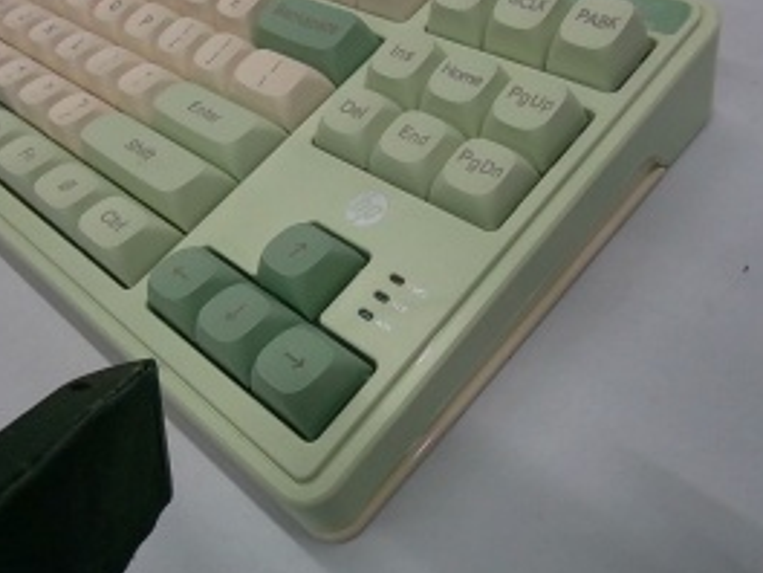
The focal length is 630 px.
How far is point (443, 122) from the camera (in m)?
0.141
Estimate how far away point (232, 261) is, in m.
0.144
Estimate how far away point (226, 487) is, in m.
0.139
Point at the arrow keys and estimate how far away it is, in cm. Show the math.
Pixel: (261, 316)
Edge pixels: (214, 361), (265, 294)
Size in pixels = sqrt((265 - 214)^2 + (361 - 294)^2) = 84 px
True size ≈ 1.7 cm
Depth = focal length * true size / size in pixels = 630 * 1.7 / 84 = 12.8 cm
